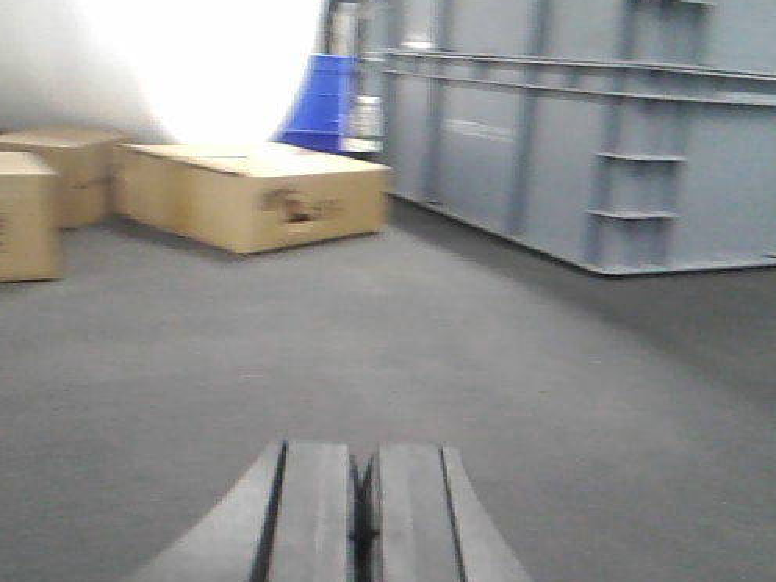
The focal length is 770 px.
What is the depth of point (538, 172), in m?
0.94
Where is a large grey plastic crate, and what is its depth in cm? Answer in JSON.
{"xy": [621, 169], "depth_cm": 81.4}
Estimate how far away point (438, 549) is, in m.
0.09
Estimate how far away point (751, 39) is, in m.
0.82
